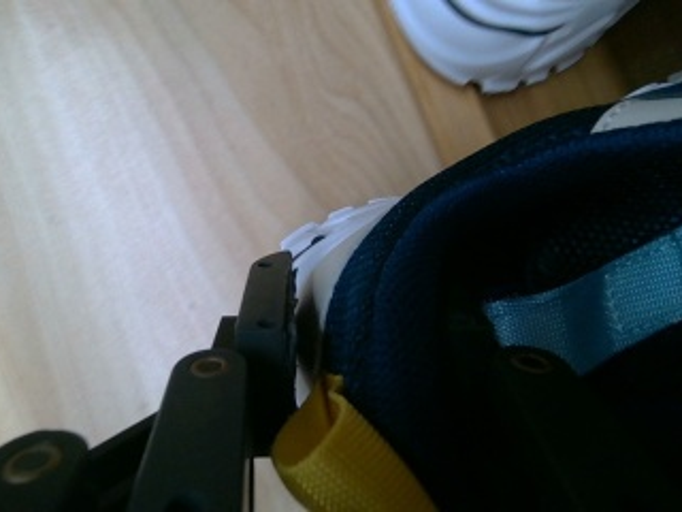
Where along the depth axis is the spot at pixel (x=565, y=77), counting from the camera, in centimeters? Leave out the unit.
19.4
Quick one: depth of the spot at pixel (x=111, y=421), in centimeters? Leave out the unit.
17.7
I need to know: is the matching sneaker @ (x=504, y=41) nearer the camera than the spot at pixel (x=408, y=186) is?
Yes.
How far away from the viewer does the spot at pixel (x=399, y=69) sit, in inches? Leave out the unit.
7.4
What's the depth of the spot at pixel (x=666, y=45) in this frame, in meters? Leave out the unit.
0.197
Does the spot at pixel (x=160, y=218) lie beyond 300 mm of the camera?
No.
